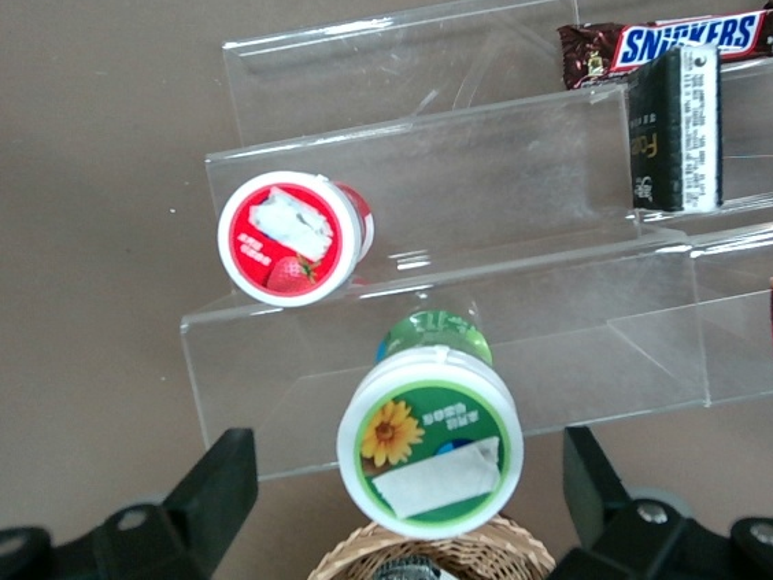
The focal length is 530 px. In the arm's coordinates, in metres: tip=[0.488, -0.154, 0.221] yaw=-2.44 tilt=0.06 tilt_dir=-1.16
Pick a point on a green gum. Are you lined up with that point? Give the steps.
Green gum: pixel (429, 438)
Spot straight below the gripper: (411, 433)
Gap right in the picture ≈ 0.006 m
Gap up in the picture ≈ -0.001 m
Picture right, in the arm's axes = (cos(yaw), sin(yaw)) = (cos(-2.44), sin(-2.44)) = (-0.764, -0.645)
Picture up, in the arm's axes = (-sin(yaw), cos(yaw)) = (0.645, -0.764)
Move = gap right × picture right + gap up × picture up = 0.006 × (-0.764, -0.645) + (-0.001) × (0.645, -0.764) = (-0.005, -0.003) m
Goal = tip + move = (0.488, -0.154) + (-0.005, -0.003) = (0.483, -0.157) m
Length of the move = √((-0.005)² + (-0.003)²) = 0.006 m
Lined up (within 0.02 m)? 0.006 < 0.02, so yes
